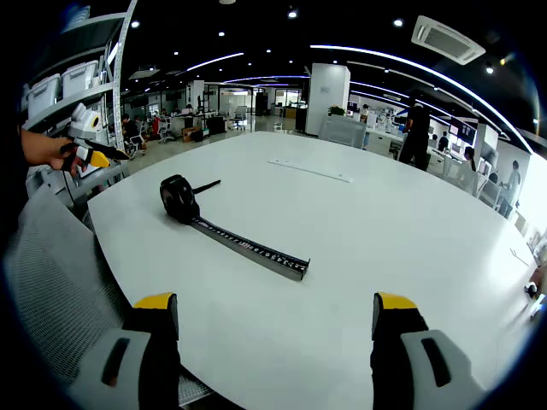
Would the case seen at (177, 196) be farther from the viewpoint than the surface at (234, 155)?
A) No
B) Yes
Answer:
A
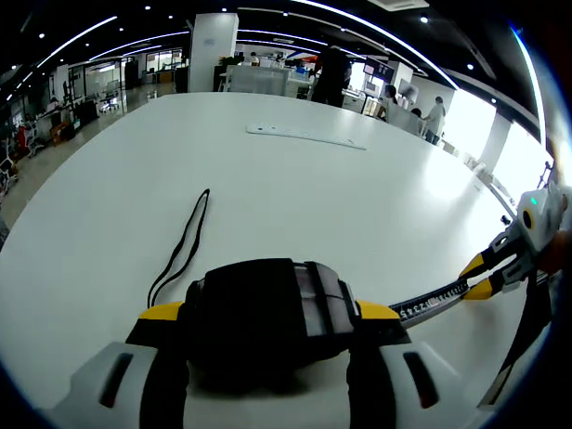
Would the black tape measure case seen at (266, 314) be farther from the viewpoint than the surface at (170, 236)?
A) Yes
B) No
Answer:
B
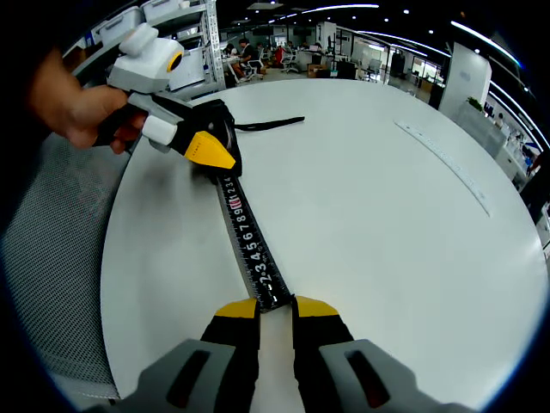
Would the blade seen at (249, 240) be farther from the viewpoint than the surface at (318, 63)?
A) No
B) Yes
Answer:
A
